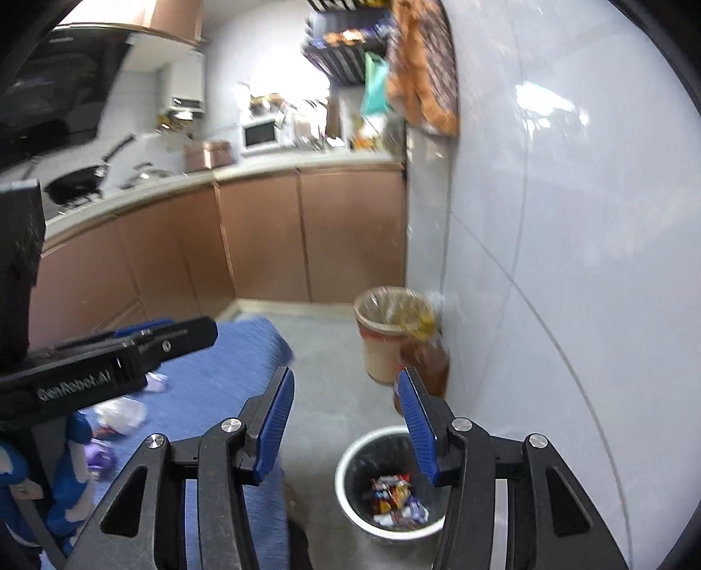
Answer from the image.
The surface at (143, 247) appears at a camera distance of 772 mm.
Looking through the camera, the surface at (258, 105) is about 1381 mm away.
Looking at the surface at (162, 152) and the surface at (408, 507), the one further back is the surface at (162, 152).
